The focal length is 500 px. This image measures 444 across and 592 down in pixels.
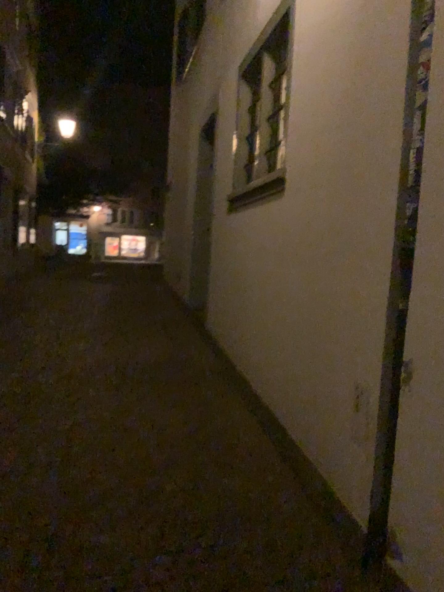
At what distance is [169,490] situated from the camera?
9.39 feet

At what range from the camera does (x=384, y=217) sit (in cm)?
213

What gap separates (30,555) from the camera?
2295mm

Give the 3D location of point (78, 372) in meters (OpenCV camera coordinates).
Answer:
(-1.40, 0.82, 4.89)

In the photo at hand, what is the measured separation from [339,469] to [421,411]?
29.6 inches

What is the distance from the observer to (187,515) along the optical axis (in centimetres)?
262

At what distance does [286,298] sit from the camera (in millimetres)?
3238

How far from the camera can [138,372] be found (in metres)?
4.97

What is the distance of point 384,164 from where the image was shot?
214 cm

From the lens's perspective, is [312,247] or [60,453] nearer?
[312,247]

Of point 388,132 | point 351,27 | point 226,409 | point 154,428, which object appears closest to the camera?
point 388,132

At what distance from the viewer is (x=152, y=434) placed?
3.59m

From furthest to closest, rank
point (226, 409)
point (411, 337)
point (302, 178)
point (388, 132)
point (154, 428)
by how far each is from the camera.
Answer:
point (226, 409) > point (154, 428) > point (302, 178) > point (388, 132) > point (411, 337)

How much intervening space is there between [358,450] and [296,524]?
25.8 inches

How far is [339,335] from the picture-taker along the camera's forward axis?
2477mm

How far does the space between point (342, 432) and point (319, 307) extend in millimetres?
684

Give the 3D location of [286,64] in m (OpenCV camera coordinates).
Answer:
(0.46, -1.57, 3.46)

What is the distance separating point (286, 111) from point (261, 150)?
35.0 inches

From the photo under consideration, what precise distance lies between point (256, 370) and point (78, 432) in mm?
1406

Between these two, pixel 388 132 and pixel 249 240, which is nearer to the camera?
pixel 388 132

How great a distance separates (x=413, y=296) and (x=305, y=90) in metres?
1.80

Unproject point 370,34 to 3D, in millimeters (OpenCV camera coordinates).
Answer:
(685, -1173, 2285)

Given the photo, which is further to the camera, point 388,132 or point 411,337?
point 388,132
